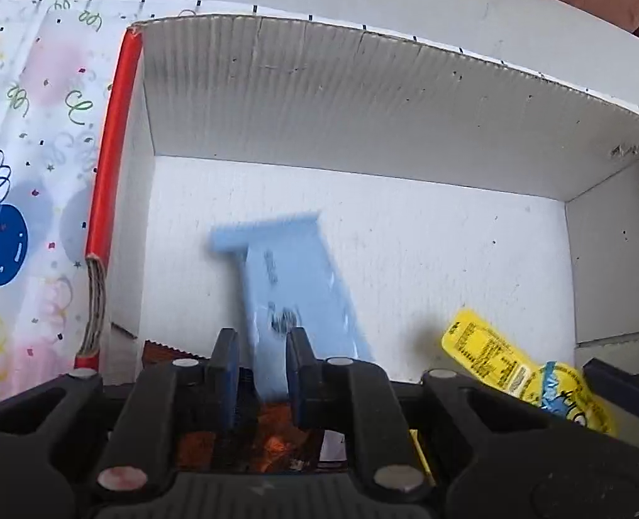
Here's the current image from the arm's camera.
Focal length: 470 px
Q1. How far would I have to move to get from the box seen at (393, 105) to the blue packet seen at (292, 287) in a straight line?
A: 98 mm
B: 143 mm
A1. A: 98 mm

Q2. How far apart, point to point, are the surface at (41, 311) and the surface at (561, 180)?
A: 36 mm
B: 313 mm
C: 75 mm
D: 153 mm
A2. B: 313 mm

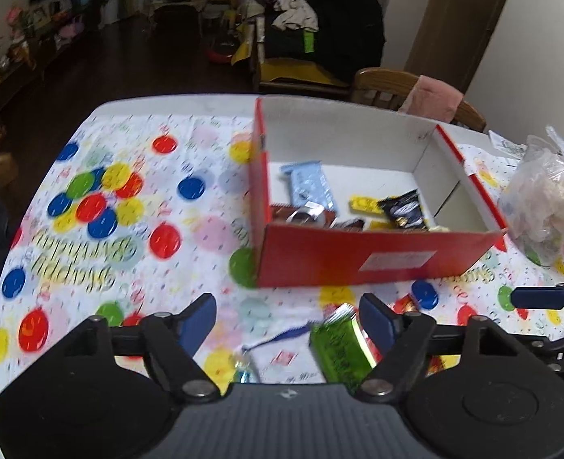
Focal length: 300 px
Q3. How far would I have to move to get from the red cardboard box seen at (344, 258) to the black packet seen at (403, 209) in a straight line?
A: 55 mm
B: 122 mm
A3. B: 122 mm

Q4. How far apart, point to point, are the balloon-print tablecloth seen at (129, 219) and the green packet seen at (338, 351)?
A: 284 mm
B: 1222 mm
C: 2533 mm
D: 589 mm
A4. A: 284 mm

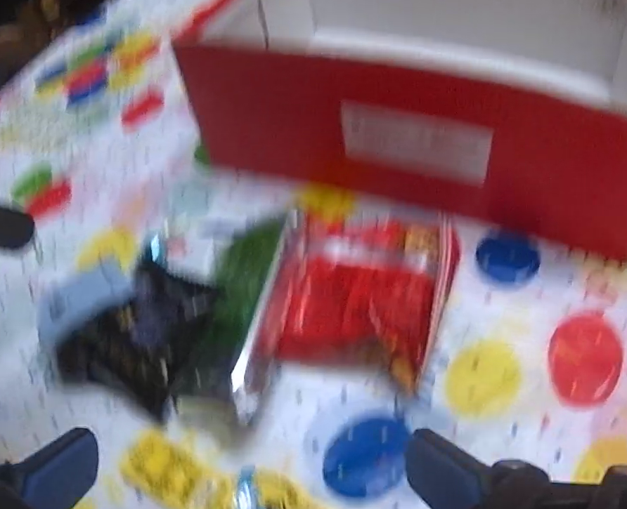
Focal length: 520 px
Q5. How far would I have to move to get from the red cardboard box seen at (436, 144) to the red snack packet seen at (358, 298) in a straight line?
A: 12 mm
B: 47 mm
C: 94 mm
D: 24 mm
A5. C: 94 mm

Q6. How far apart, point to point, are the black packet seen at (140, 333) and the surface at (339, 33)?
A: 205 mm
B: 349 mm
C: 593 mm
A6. B: 349 mm

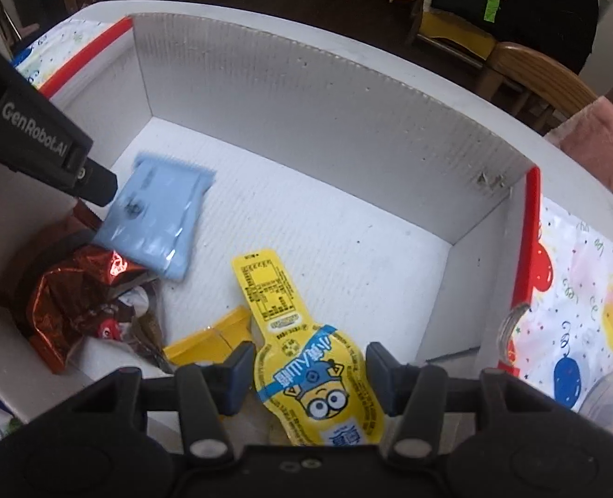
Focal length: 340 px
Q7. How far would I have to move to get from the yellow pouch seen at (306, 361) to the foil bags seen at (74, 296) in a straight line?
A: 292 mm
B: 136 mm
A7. B: 136 mm

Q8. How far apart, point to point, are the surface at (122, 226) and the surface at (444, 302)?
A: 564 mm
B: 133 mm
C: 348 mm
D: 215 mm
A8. D: 215 mm

